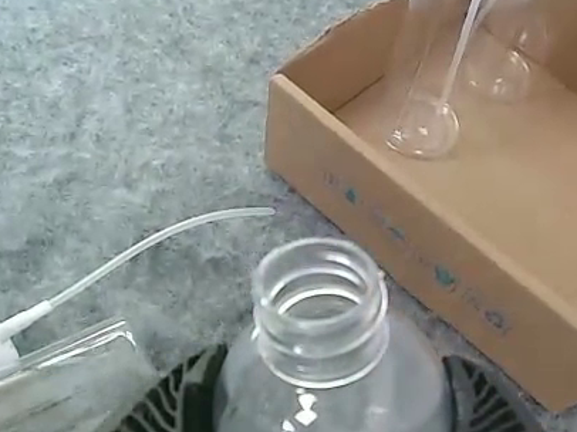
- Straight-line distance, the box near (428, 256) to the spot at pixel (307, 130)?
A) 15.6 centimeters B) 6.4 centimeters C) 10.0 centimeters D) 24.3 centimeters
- B
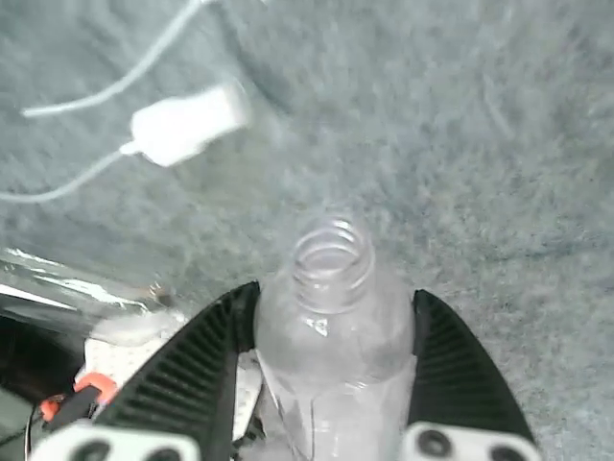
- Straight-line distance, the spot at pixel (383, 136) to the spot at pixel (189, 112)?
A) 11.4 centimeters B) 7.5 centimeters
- B
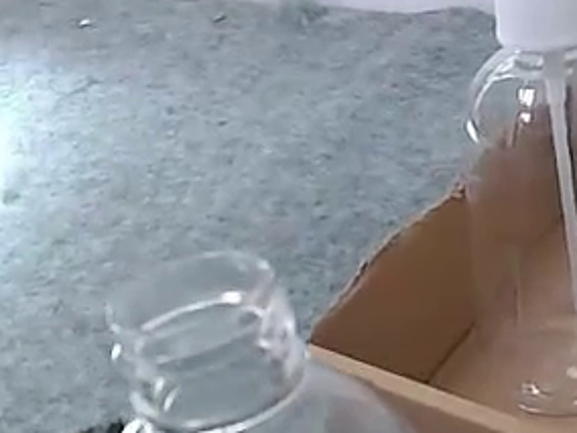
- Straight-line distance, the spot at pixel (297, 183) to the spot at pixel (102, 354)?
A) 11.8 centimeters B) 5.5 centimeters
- A
